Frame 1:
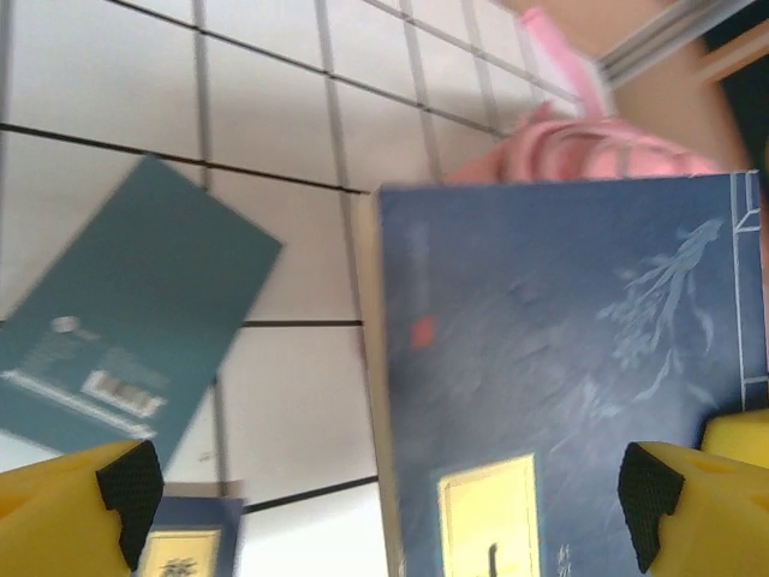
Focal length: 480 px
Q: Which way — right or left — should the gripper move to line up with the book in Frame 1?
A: left
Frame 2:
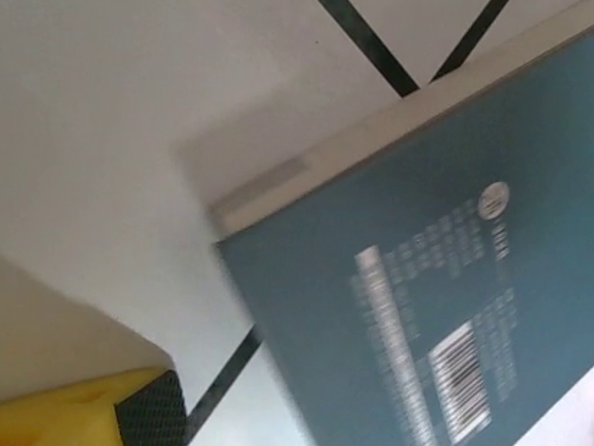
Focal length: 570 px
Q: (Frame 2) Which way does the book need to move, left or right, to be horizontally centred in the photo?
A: left
